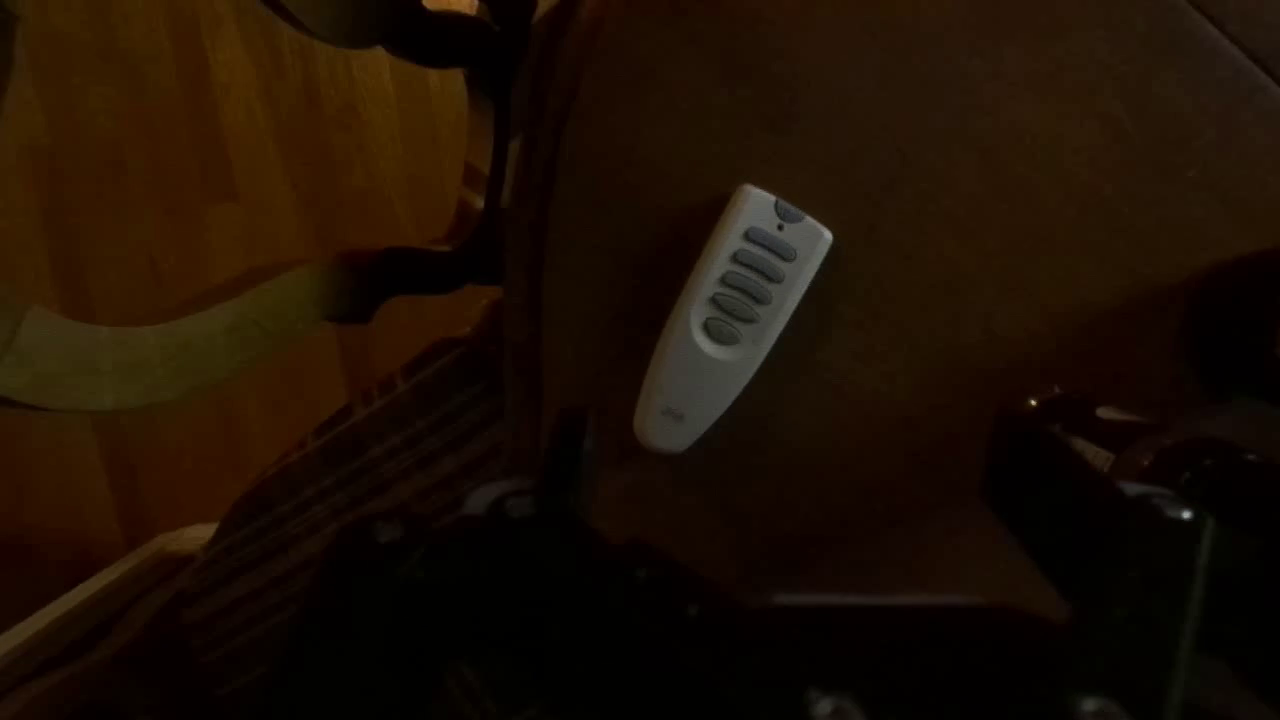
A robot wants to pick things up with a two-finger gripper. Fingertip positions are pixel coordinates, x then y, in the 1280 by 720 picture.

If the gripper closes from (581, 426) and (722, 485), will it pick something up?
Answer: No

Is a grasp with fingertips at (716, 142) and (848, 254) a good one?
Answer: No

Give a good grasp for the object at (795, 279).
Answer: [[652, 293], [779, 360]]

